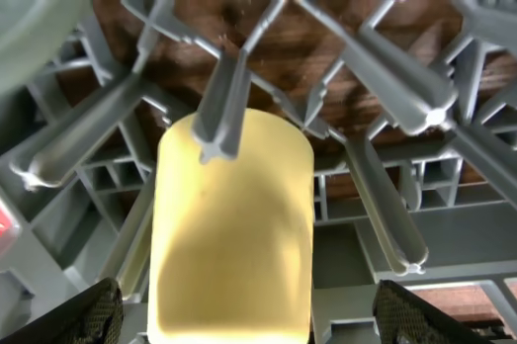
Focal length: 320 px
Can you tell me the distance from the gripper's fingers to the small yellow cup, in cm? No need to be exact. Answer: 2 centimetres
